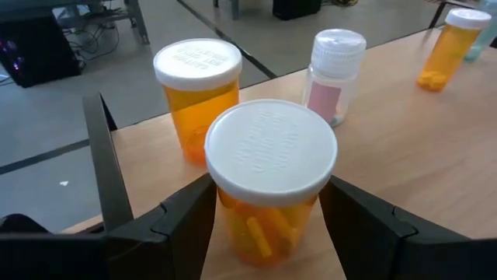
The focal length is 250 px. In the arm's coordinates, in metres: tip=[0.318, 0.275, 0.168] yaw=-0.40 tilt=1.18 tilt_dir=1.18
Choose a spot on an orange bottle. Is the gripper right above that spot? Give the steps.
Orange bottle: at (268, 183)
Going straight down, the gripper lands at: (273, 185)
Gap right in the image ≈ -0.005 m
Gap up in the image ≈ -0.019 m
Image right, in the arm's axes = (cos(yaw), sin(yaw)) = (cos(-0.40), sin(-0.40)) = (0.921, -0.389)
Image up, in the arm's axes = (-sin(yaw), cos(yaw)) = (0.389, 0.921)
Move = gap right · image right + gap up · image up = -0.005 · (0.921, -0.389) + (-0.019) · (0.389, 0.921) = (-0.012, -0.016) m
Goal = tip + move = (0.318, 0.275) + (-0.012, -0.016) = (0.306, 0.259) m
Length of the move = √((-0.012)² + (-0.016)²) = 0.02000 m
Lined up (within 0.02 m)? 0.02000 ≥ 0.02, so no
